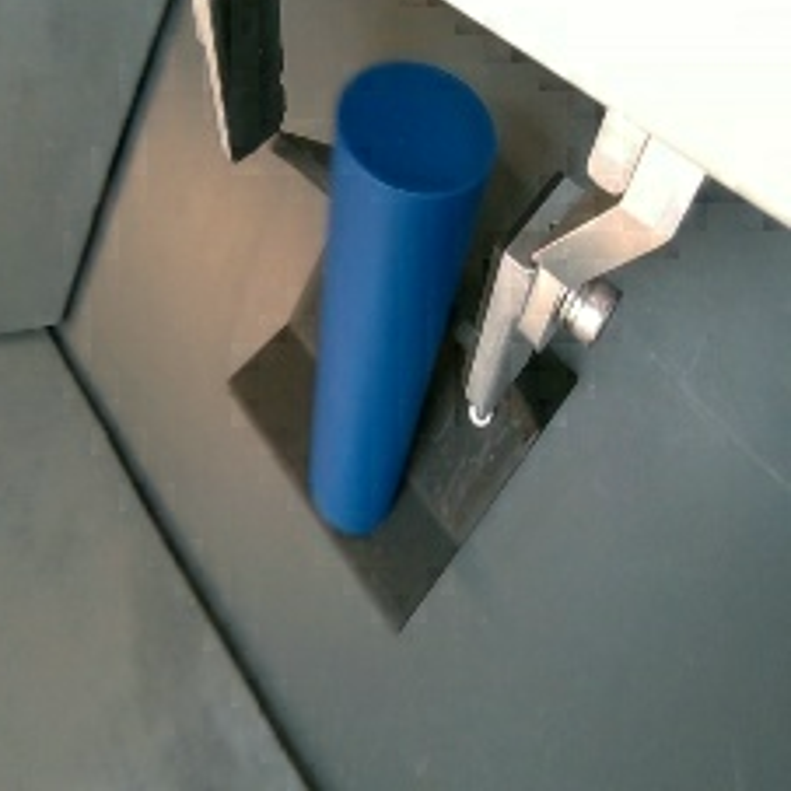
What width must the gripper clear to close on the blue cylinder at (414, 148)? 3.6 centimetres, roughly.
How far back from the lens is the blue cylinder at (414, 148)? It's about 13.0 centimetres away.
